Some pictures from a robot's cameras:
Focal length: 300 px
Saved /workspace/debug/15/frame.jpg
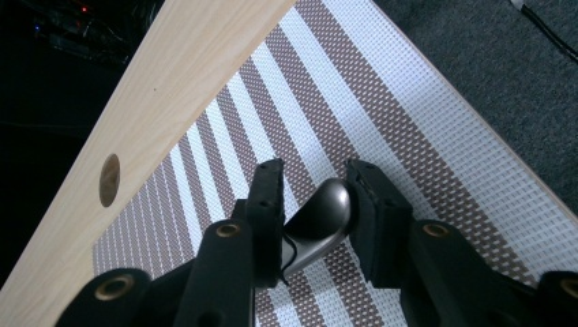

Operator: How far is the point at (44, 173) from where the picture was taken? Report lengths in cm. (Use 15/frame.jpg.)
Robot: 133.5
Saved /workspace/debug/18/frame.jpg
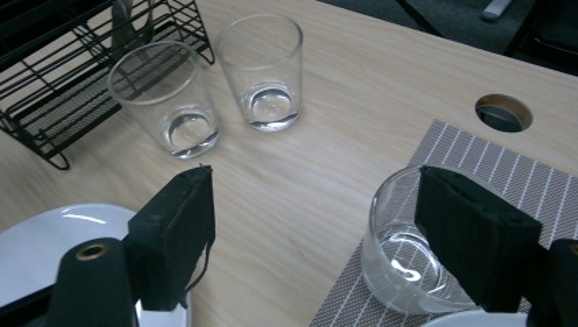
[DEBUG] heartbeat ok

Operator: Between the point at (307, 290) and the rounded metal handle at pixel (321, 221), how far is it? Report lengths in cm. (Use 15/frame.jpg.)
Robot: 4.6
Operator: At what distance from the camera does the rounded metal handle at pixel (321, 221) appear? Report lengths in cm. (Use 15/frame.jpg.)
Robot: 8.9
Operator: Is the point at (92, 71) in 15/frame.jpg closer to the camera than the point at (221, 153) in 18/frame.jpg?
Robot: No
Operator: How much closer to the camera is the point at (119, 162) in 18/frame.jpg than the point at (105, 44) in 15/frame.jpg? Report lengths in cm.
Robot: 128.8
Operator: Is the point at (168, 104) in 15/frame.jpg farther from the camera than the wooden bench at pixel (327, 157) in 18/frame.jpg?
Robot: No
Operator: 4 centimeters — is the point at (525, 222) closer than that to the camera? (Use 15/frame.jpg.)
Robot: No
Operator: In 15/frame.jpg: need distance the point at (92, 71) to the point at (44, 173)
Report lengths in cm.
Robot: 52.6
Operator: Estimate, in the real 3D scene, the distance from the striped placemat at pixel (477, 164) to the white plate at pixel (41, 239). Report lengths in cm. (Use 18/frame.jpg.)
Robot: 37.3
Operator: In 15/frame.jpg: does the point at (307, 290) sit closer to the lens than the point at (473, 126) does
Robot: No
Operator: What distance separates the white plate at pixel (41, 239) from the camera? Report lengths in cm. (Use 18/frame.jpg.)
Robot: 24.0
